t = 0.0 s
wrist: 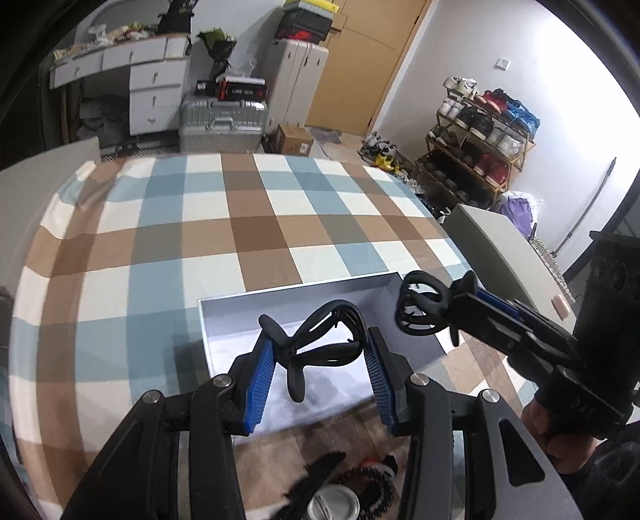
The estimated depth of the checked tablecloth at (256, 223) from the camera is 308 millimetres.
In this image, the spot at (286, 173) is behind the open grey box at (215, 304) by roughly 251 millimetres.
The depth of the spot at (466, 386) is 243 millimetres.
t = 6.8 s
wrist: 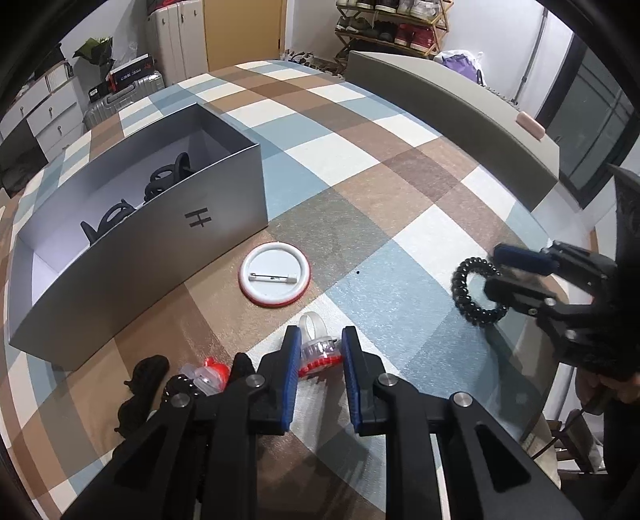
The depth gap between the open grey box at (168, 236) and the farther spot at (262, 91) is 174 millimetres.
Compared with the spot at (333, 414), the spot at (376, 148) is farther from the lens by 108 millimetres.
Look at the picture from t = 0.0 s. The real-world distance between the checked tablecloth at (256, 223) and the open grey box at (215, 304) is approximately 171 millimetres.
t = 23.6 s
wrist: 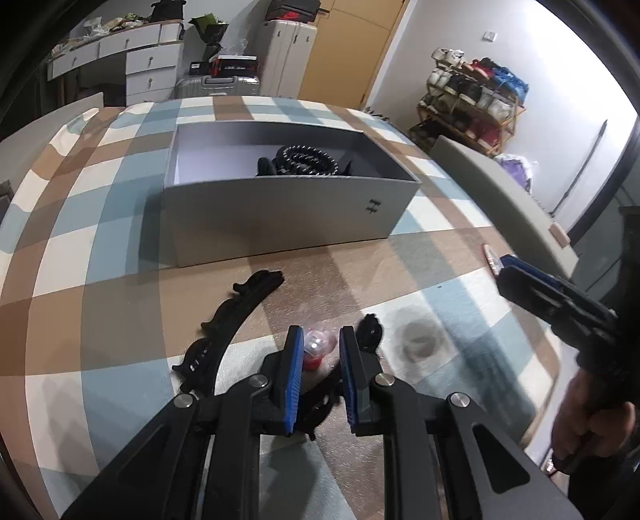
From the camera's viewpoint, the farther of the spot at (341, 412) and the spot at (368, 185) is the spot at (368, 185).
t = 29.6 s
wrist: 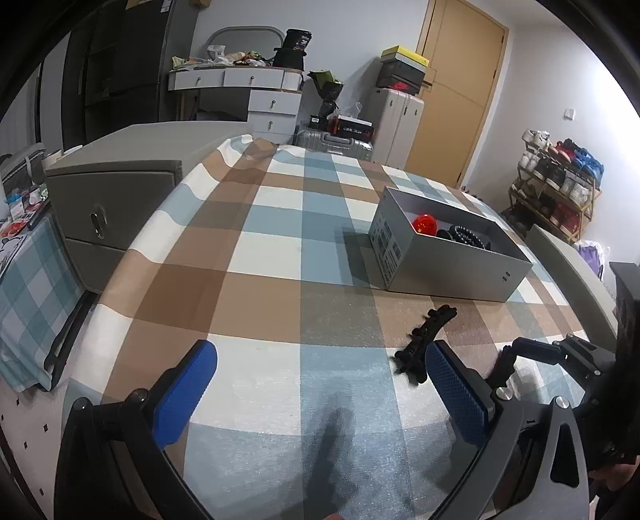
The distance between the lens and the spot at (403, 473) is 103 millimetres.
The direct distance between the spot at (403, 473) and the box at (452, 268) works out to 174 millimetres.
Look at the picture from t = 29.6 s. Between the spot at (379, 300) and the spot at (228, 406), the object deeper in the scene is the spot at (379, 300).
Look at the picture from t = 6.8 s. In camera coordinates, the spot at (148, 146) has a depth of 131 millimetres.
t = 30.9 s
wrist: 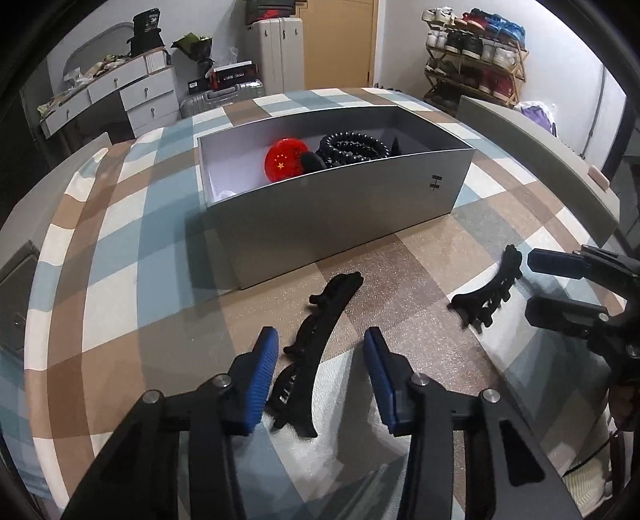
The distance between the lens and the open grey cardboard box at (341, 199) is 124 millimetres.
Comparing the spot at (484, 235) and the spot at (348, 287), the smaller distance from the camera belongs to the spot at (348, 287).
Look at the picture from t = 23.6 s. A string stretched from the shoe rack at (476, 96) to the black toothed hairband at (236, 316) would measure 1648 millimetres.
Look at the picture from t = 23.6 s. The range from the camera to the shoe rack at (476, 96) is 942 millimetres.
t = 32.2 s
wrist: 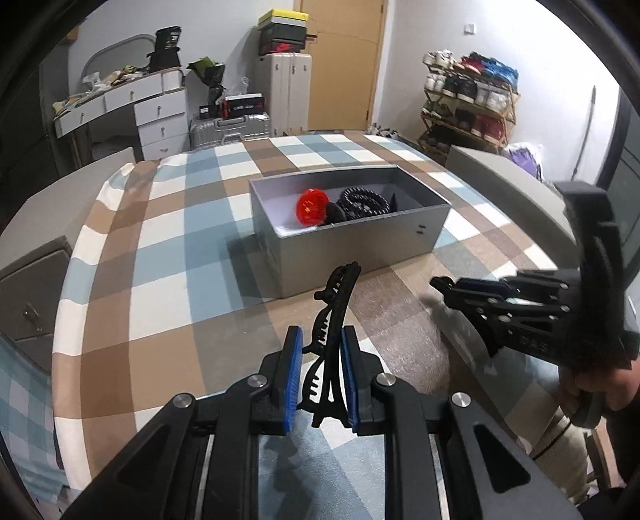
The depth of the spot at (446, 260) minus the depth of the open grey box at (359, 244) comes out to 61 millimetres.
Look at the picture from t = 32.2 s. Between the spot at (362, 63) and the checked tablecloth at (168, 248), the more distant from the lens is the spot at (362, 63).
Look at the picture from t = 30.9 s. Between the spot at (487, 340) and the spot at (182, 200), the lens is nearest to the spot at (487, 340).
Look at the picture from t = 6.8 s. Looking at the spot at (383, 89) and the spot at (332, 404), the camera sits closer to the spot at (332, 404).
